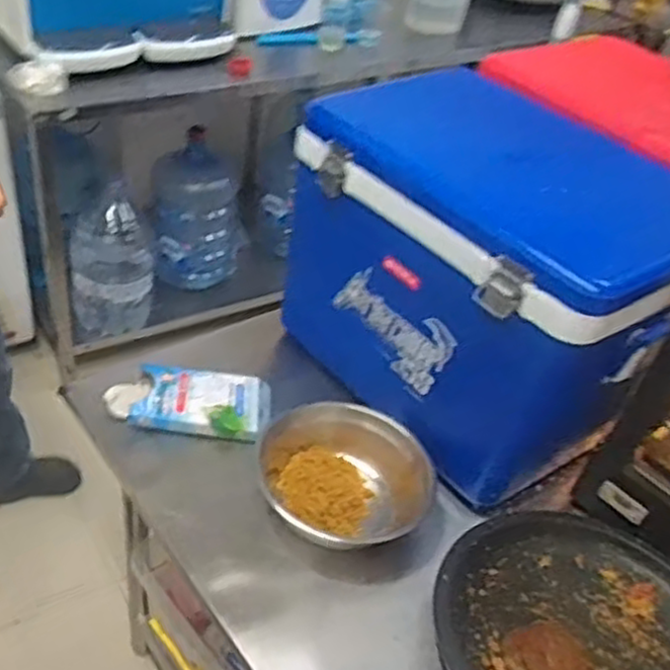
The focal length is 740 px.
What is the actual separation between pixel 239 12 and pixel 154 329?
0.933 meters

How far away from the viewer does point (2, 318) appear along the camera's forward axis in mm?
2067

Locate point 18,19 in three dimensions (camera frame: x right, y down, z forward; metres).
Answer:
(-0.754, -0.741, 1.749)

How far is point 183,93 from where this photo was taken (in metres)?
2.052

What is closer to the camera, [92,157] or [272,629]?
[272,629]

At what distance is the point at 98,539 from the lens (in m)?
1.796

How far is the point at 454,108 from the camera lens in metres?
1.088

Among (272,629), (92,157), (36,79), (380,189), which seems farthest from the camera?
(92,157)

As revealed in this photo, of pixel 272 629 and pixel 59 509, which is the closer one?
pixel 272 629

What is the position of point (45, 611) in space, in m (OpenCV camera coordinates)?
(-0.694, 0.664, 1.627)

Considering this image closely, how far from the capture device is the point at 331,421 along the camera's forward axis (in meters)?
1.020

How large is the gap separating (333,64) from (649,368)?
62.18 inches

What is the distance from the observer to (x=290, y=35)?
2.192 metres

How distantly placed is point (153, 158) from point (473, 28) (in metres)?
1.057

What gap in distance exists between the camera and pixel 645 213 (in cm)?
99.0

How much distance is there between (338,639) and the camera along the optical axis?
0.854 m

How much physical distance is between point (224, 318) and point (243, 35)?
0.882 meters

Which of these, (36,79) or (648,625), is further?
(36,79)

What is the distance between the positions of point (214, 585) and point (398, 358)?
397 millimetres

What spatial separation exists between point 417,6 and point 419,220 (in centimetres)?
174.5

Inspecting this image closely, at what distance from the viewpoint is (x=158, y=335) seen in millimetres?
2383

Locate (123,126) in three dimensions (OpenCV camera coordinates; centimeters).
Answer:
(-62.8, -60.8, 218.4)

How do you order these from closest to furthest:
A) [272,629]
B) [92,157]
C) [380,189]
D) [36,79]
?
[272,629], [380,189], [36,79], [92,157]
